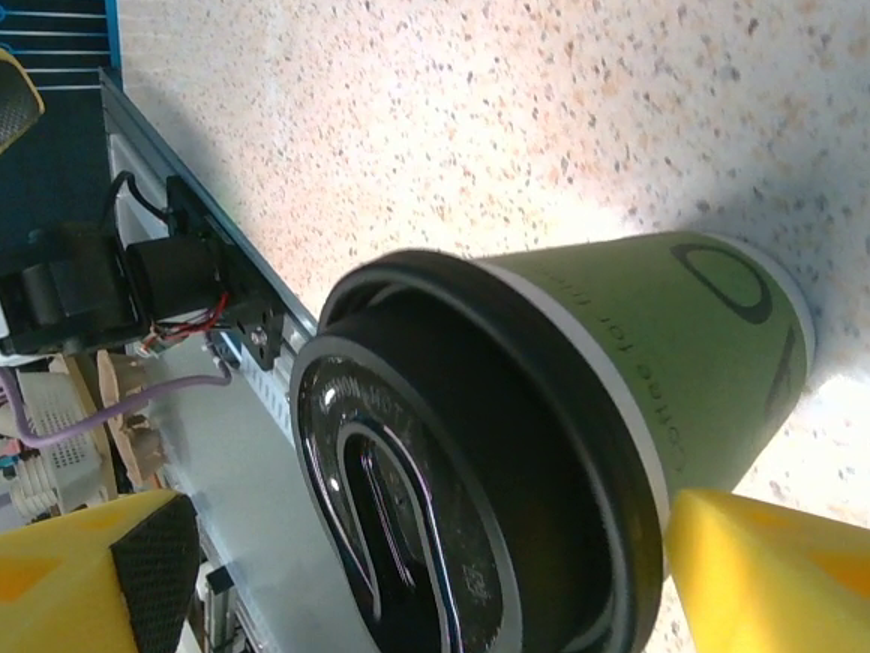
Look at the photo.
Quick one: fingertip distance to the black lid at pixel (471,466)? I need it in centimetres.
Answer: 1.5 cm
